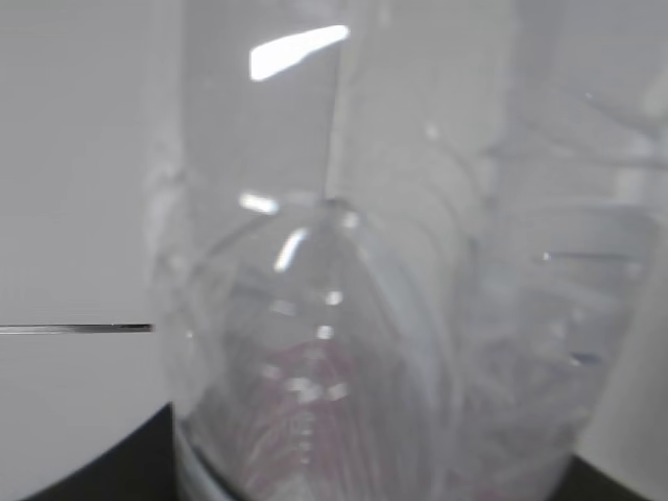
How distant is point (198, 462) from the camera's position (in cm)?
7.5

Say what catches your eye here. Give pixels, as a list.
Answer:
- clear ribbed bottle (366,313)

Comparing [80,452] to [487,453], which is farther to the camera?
[80,452]

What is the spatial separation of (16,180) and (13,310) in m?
0.097

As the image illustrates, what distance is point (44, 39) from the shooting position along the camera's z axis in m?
0.392

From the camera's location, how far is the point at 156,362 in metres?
0.402

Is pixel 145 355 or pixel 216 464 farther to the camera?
pixel 145 355

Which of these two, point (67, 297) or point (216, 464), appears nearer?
point (216, 464)

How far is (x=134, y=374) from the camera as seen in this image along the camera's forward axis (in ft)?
1.314

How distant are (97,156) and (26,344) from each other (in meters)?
0.151

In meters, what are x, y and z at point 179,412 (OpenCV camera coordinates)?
(-0.026, 0.031, 0.088)

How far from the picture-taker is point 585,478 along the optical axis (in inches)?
2.79

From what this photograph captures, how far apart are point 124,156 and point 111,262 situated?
8.3 centimetres

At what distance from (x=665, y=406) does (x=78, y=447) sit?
0.386m

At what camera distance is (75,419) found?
392 millimetres

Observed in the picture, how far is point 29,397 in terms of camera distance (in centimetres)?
38.7

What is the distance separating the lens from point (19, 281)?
0.385 m

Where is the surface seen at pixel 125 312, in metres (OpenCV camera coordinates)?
(-0.161, 0.061, 0.399)
